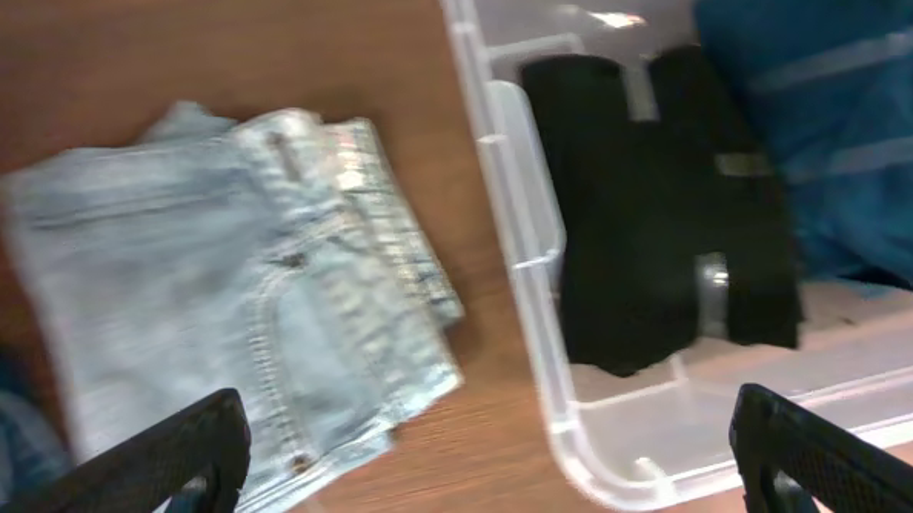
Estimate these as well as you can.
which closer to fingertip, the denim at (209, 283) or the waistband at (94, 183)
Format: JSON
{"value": "denim"}
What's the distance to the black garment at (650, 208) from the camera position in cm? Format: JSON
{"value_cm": 25.3}
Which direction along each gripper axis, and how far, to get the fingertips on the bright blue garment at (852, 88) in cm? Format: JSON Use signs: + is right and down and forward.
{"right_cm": 19.6, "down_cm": -2.8, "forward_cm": 20.7}
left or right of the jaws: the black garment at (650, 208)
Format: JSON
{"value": "right"}
